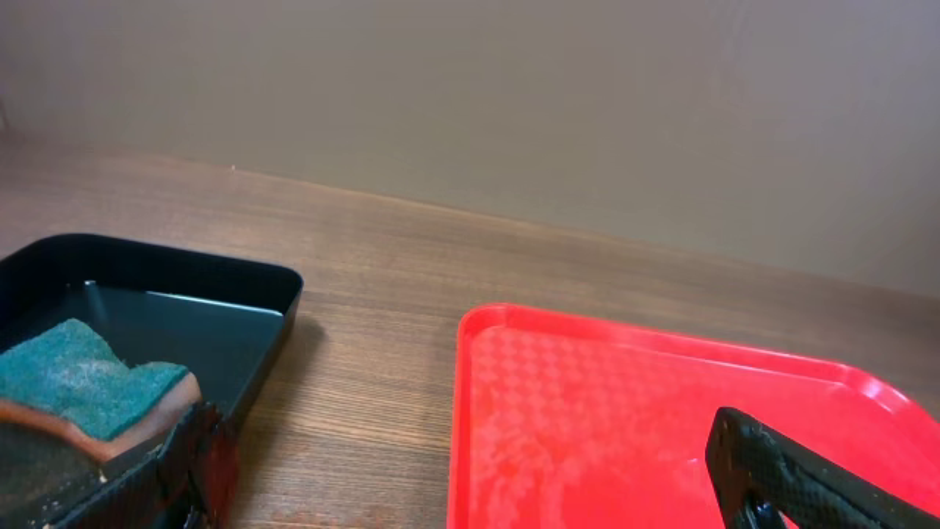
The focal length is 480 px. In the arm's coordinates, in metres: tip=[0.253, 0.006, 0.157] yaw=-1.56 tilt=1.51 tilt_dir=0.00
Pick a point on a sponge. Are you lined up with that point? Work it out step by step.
Sponge: at (81, 385)
Where the gripper would land if lowered vertically: below the image
Offset right in the image ~ -0.179 m
Offset up in the image ~ 0.115 m
Image right, in the arm's axes = (cos(yaw), sin(yaw)) = (cos(-1.56), sin(-1.56)) = (0.011, -1.000)
Image up, in the arm's axes = (-sin(yaw), cos(yaw)) = (1.000, 0.011)
Move = offset right * image right + offset up * image up = -0.179 * (0.011, -1.000) + 0.115 * (1.000, 0.011) = (0.113, 0.180) m
New position = tip + move = (0.253, 0.006) + (0.113, 0.180) = (0.366, 0.186) m
Distance to move = sqrt(0.113**2 + 0.180**2) = 0.213 m
Lined up (within 0.02 m)? 0.213 >= 0.02, so no
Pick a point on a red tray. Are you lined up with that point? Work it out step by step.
Red tray: at (617, 426)
Where the gripper would land if lowered vertically: below the image
Offset right in the image ~ 0.141 m
Offset up in the image ~ 0.174 m
Image right, in the arm's axes = (cos(yaw), sin(yaw)) = (cos(-1.56), sin(-1.56)) = (0.011, -1.000)
Image up, in the arm's axes = (-sin(yaw), cos(yaw)) = (1.000, 0.011)
Move = offset right * image right + offset up * image up = 0.141 * (0.011, -1.000) + 0.174 * (1.000, 0.011) = (0.176, -0.139) m
New position = tip + move = (0.253, 0.006) + (0.176, -0.139) = (0.429, -0.133) m
Distance to move = sqrt(0.176**2 + (-0.139)**2) = 0.224 m
Lined up (within 0.02 m)? 0.224 >= 0.02, so no
